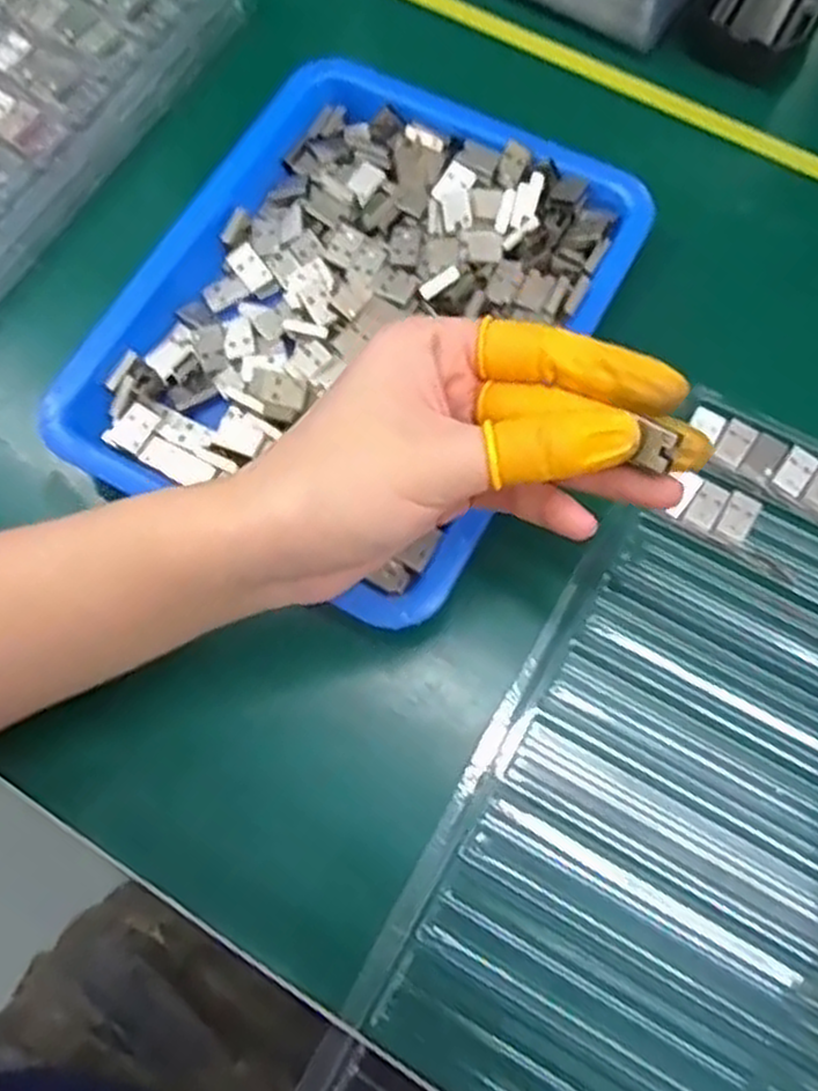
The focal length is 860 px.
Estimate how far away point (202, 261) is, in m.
0.338
